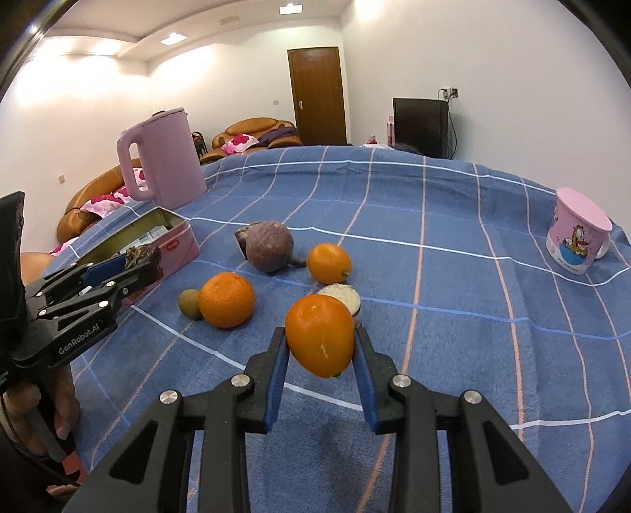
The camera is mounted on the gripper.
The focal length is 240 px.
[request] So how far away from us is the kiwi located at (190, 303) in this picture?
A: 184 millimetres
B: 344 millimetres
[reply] A
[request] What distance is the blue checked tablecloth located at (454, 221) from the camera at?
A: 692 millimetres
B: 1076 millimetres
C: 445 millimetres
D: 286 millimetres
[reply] D
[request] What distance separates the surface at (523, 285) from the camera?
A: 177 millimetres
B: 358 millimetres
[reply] A
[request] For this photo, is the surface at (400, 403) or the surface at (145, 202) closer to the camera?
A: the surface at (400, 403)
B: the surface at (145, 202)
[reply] A
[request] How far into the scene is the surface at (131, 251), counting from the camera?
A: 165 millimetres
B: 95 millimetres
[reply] A
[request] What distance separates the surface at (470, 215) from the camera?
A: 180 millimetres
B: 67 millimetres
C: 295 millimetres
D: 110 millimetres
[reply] C
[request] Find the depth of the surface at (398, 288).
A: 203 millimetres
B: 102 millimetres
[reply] A
